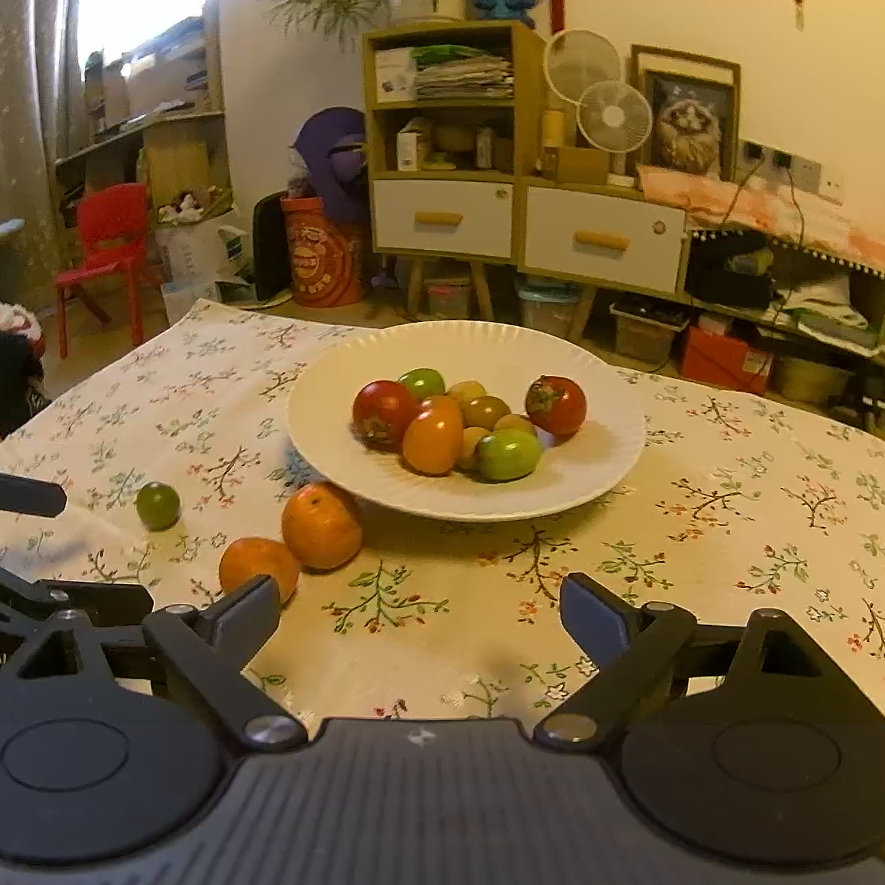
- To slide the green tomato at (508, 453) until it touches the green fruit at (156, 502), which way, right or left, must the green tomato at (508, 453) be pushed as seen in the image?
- Left.
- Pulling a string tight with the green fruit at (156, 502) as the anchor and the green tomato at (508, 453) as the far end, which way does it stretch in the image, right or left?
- Right.
